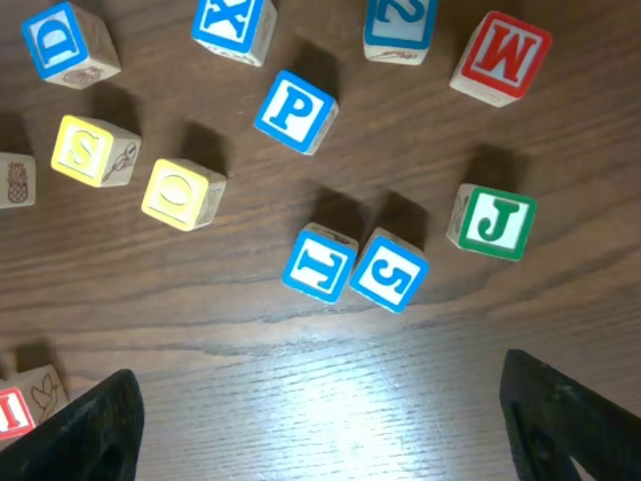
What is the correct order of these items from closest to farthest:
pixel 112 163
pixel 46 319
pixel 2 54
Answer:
pixel 112 163
pixel 2 54
pixel 46 319

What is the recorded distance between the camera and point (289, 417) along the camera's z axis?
0.27 m

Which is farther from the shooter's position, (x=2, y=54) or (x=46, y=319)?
(x=46, y=319)

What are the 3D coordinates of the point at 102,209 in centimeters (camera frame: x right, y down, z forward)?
(-13.3, -1.9, 25.8)

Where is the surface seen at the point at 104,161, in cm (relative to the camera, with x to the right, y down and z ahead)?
(-11.2, -4.1, 22.2)

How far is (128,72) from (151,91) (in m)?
0.02

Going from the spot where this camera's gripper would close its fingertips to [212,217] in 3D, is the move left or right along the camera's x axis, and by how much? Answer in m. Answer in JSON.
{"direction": "left", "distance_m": 0.059}

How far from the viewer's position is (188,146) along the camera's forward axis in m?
0.24

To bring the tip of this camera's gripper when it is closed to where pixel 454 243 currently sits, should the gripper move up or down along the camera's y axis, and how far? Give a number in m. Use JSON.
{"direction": "up", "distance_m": 0.033}

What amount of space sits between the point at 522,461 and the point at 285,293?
0.18 metres

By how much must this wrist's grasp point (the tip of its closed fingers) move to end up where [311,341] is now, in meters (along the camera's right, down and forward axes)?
(-0.002, 0.025, 0.161)

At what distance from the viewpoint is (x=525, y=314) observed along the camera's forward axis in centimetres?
23.9

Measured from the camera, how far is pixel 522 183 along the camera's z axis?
228mm

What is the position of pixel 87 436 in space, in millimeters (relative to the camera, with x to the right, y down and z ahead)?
(-40, 34, 73)

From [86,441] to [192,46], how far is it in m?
0.22

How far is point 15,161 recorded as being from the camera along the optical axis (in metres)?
0.24

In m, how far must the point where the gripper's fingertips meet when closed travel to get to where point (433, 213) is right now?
0.16

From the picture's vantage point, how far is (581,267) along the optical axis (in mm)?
231

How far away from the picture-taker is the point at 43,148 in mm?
256

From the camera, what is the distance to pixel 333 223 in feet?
0.80

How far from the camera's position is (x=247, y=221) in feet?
0.81

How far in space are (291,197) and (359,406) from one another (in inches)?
5.15

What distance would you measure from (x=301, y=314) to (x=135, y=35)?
0.605 ft

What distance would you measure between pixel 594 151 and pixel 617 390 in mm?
130

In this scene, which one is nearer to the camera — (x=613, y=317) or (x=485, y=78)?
(x=485, y=78)

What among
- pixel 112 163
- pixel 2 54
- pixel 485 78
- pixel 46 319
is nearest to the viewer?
pixel 485 78

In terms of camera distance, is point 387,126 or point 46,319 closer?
point 387,126
